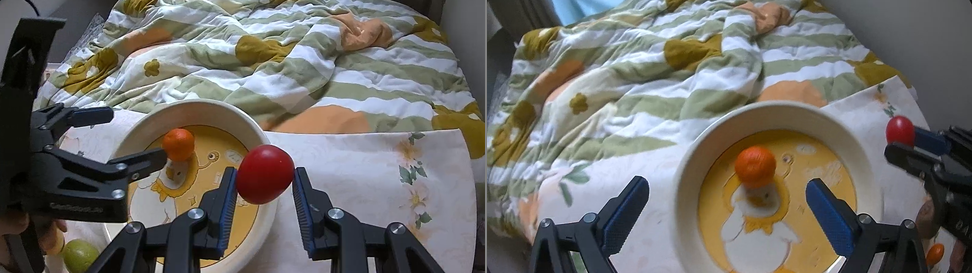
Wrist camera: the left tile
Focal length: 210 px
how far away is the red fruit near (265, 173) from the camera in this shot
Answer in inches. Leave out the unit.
4.0

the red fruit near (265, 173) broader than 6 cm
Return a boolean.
False

